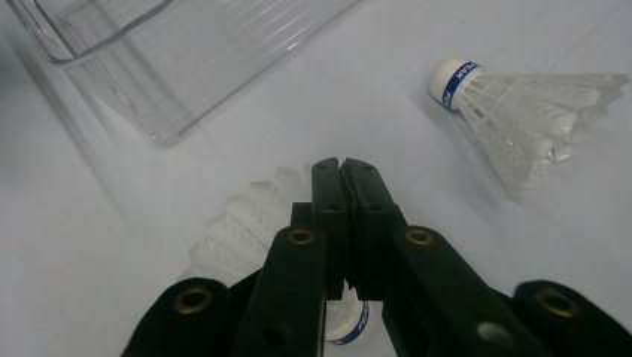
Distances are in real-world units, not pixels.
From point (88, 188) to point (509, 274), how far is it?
0.234 meters

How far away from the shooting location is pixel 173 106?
8.00 inches

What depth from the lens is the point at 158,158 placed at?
0.632 feet

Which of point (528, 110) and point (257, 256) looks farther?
point (257, 256)

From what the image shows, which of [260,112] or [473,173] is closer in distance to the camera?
[473,173]

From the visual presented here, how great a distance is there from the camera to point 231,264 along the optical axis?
0.555 ft

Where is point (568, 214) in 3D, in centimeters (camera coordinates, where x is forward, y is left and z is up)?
(16.4, -12.9, -1.9)

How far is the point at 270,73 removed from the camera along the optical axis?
0.207m

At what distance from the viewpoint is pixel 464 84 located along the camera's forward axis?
16.6cm

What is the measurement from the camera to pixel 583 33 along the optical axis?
200mm

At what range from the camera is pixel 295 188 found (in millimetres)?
180

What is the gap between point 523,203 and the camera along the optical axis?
0.550 feet

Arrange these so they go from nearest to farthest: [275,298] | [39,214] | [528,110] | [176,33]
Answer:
[275,298] < [528,110] < [39,214] < [176,33]

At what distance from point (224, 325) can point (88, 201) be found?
0.177 metres

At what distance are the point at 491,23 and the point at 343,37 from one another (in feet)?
0.314

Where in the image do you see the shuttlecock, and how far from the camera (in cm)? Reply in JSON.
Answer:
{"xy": [243, 229], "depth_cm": 17.4}

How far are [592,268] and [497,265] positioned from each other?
0.144ft

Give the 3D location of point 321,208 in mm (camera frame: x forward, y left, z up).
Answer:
(81, -1, -8)
